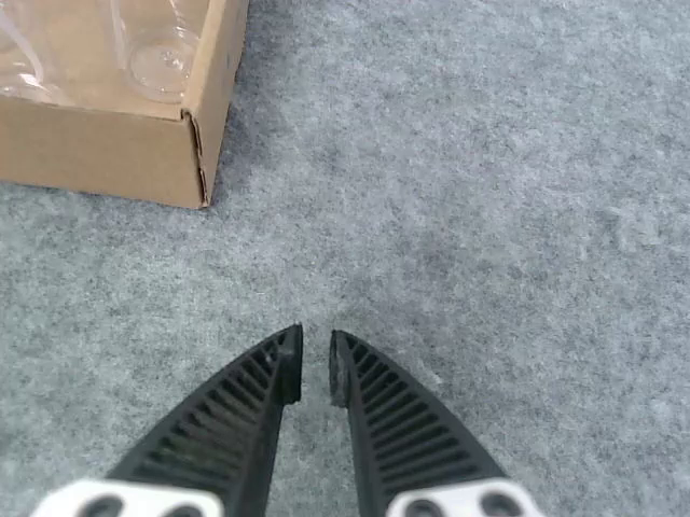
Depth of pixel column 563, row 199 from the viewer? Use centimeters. ~21.5cm
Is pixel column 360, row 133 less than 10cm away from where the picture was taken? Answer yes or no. no
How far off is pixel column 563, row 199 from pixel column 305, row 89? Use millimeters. ~123mm
